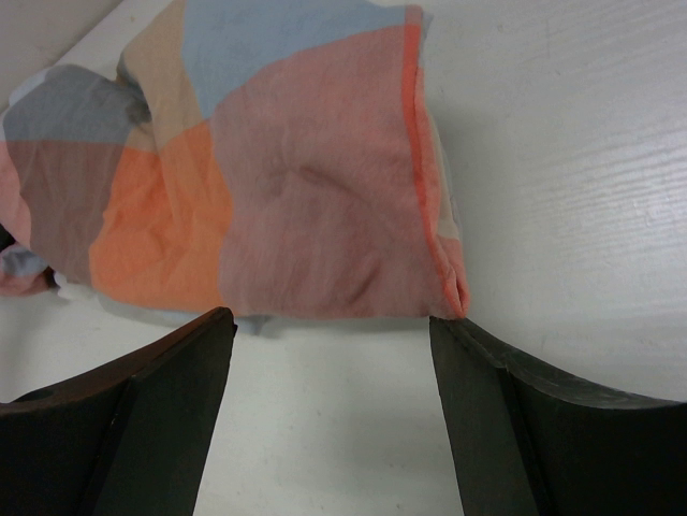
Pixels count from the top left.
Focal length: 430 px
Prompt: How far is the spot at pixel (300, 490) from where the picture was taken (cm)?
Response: 21.7 centimeters

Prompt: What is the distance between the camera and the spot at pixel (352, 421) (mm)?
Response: 202 millimeters

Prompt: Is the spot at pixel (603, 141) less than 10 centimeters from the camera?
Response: no

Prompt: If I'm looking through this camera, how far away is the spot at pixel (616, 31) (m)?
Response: 0.150 meters

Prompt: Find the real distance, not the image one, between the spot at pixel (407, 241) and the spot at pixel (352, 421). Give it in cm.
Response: 12.1 centimeters

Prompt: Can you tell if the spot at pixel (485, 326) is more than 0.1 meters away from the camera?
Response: yes

